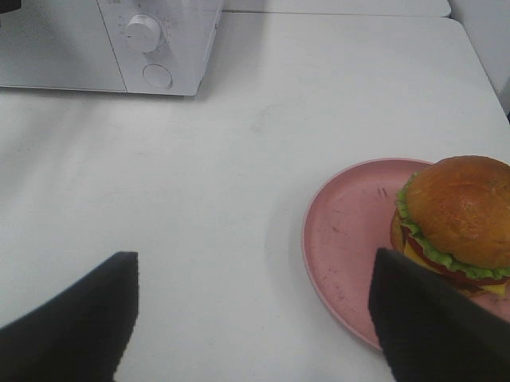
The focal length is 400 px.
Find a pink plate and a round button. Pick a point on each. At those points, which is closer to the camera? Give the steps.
Pink plate: pixel (346, 226), depth: about 40.1 cm
Round button: pixel (156, 75), depth: about 49.8 cm
Compare the depths: 40.1 < 49.8
Closer: pink plate
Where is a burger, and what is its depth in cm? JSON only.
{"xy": [450, 222], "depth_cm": 31.0}
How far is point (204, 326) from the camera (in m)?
0.349
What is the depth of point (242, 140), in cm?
49.0
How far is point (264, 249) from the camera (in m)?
0.395
